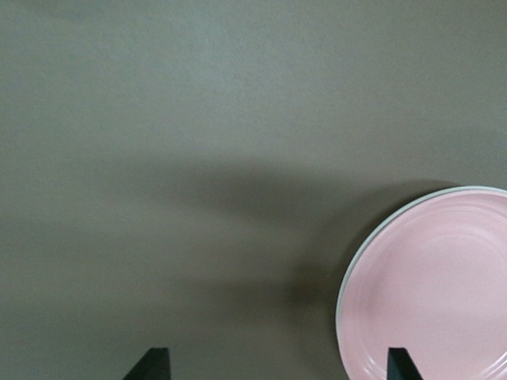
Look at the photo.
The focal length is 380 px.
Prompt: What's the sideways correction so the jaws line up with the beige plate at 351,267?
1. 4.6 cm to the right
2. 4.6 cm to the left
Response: 1. 4.6 cm to the right

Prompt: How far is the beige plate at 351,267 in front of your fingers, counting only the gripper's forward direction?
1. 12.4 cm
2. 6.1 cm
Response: 1. 12.4 cm

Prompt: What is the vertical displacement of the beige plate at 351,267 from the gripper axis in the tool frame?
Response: 1.1 cm up

